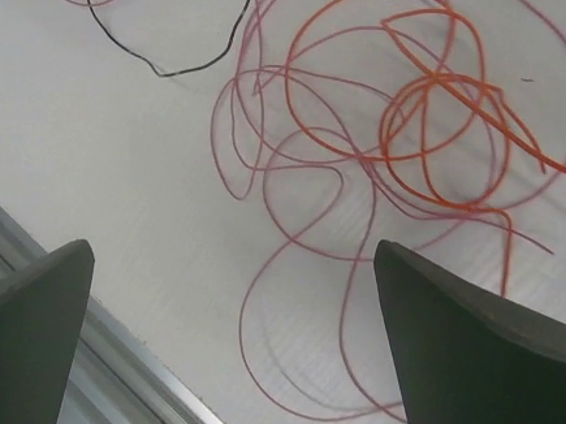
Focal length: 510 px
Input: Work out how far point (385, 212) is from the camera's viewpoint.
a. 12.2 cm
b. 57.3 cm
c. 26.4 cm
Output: c.
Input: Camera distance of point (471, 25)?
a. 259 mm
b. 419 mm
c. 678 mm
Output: a.
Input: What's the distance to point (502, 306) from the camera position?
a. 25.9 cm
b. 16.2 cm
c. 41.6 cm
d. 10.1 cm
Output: d.
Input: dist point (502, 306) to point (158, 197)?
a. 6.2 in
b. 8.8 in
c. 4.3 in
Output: b.
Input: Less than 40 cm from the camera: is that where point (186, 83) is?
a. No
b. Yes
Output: b.
